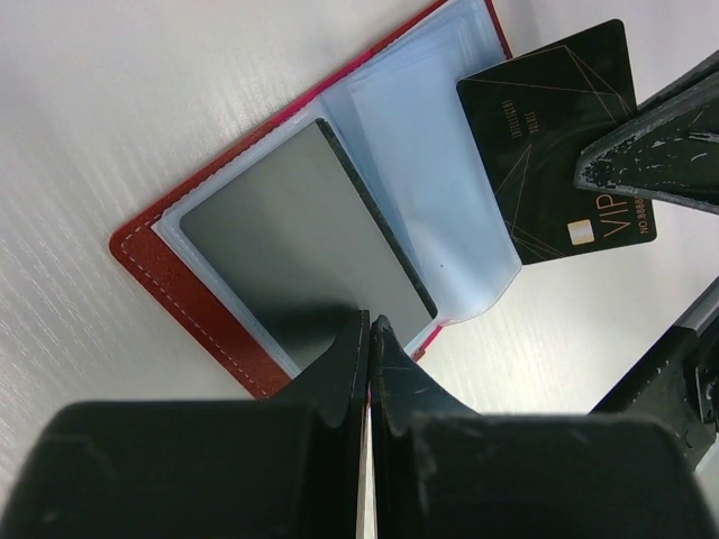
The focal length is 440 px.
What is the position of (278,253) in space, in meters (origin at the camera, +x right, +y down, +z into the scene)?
(-0.026, -0.005, 0.132)

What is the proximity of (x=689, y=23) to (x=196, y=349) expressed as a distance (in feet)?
1.010

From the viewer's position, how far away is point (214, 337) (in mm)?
131

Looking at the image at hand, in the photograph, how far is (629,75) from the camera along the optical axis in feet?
0.460

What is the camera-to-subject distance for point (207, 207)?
12.1 centimetres

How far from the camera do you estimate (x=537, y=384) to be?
22.7 centimetres

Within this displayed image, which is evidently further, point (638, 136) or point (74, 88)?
point (638, 136)

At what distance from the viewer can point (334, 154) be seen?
137mm

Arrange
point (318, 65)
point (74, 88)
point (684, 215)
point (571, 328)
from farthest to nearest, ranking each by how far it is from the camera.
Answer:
point (684, 215)
point (571, 328)
point (318, 65)
point (74, 88)

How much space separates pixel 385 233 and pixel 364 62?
0.184 feet

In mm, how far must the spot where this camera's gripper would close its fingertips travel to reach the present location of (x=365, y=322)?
16

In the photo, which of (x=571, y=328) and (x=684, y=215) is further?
(x=684, y=215)

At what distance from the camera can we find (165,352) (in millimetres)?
128

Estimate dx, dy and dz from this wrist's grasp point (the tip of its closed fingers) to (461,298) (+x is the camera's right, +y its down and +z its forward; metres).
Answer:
(0.036, -0.008, 0.019)

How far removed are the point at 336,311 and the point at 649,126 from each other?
0.117 metres

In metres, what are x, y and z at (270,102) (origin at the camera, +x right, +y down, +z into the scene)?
(-0.029, -0.051, 0.133)

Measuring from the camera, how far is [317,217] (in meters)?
0.137

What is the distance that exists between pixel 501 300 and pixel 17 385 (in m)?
0.178

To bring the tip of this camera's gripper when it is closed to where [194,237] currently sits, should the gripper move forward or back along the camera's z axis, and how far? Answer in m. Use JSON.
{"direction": "back", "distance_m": 0.029}

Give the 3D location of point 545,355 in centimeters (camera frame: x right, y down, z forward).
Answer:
(9.3, 4.4, 22.6)

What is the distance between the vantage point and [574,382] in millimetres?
244

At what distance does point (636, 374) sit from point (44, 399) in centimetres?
31.0

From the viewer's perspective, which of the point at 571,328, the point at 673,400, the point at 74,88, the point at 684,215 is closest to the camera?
the point at 74,88

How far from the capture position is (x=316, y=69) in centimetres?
13.8

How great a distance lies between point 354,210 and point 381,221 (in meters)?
0.011

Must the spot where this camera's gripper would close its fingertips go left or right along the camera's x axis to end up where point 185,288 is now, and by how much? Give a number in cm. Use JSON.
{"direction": "left", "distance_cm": 5.2}
